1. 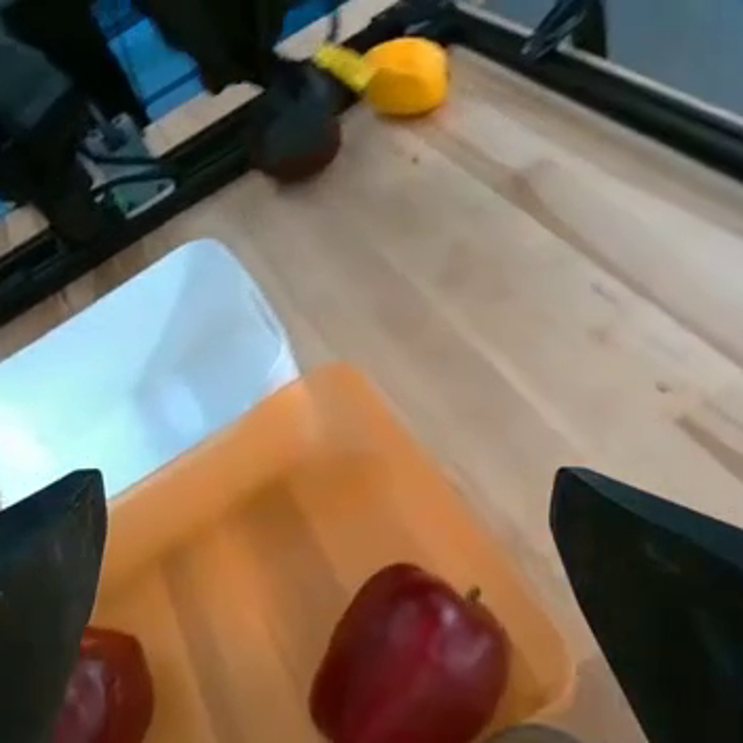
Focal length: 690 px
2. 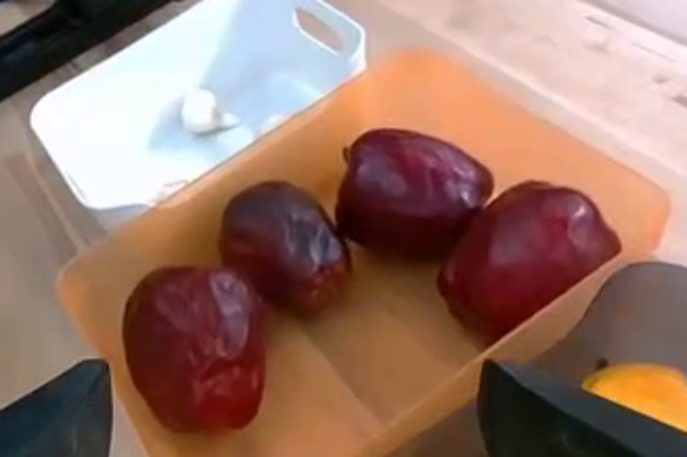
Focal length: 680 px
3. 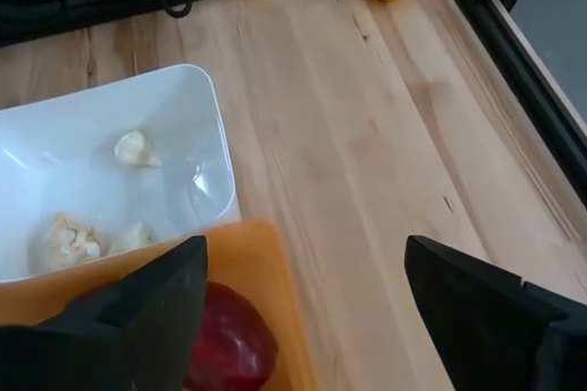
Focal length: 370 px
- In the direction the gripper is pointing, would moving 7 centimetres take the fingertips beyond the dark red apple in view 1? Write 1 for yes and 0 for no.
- 0
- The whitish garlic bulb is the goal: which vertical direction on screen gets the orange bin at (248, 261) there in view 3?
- Up
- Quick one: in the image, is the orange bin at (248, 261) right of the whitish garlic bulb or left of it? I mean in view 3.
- Right
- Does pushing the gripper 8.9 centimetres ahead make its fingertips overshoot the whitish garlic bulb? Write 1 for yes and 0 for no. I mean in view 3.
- 0
